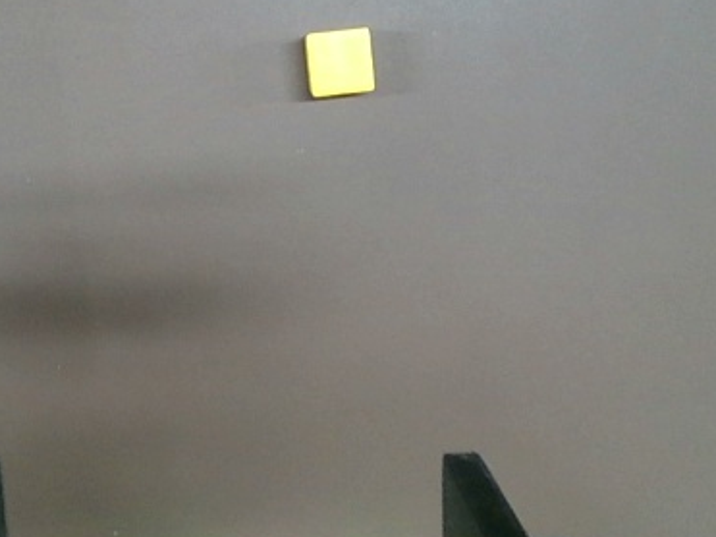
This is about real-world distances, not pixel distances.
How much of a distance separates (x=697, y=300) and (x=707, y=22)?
0.245 metres

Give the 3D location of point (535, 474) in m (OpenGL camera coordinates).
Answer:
(0.165, -0.193, -0.750)

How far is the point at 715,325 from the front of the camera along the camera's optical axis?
0.723 meters

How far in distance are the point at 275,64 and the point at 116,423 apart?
0.366m

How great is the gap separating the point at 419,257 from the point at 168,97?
10.34 inches

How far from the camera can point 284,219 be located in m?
0.660

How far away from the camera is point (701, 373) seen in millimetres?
736

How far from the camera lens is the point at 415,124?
0.647 m

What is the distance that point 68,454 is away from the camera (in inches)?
27.78

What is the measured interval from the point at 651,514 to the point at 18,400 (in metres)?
0.614

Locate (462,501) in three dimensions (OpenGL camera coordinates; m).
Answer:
(0.018, -0.042, -0.143)

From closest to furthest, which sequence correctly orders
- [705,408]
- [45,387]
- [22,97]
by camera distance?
[22,97] → [45,387] → [705,408]

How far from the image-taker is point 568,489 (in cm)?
75.8

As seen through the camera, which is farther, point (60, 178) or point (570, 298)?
point (570, 298)

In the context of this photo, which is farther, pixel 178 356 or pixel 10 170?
pixel 178 356

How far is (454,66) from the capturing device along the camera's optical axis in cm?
63.6

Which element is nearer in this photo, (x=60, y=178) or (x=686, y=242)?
(x=60, y=178)

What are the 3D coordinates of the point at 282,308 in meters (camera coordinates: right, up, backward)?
(-0.069, -0.035, -0.683)

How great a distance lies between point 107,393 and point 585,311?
0.446 metres

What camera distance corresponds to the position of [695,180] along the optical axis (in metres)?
0.683

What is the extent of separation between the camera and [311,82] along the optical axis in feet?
1.932

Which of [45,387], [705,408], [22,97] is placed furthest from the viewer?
[705,408]

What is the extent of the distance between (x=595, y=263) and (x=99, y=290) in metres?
0.447
